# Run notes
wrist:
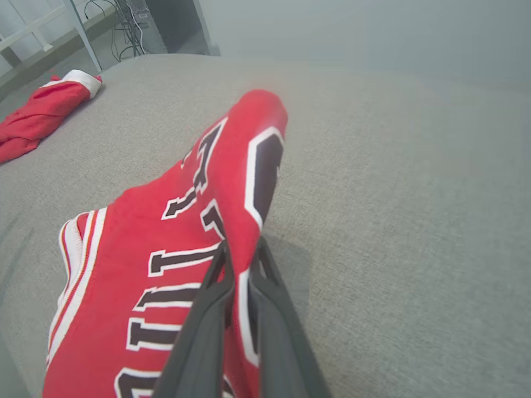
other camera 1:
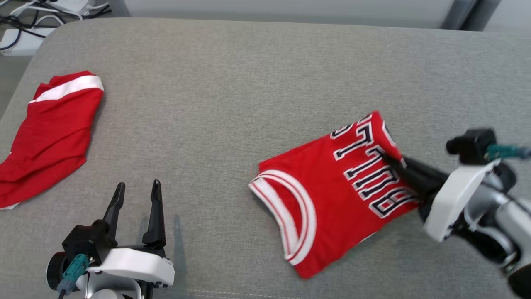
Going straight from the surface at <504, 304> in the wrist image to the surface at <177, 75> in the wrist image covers 47.5 cm.
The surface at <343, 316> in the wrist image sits 16.7 cm from the camera.
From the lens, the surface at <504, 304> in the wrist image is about 15.9 cm away.
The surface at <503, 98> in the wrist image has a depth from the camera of 28.3 cm.
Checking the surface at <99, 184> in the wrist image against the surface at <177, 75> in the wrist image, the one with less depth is the surface at <99, 184> in the wrist image.
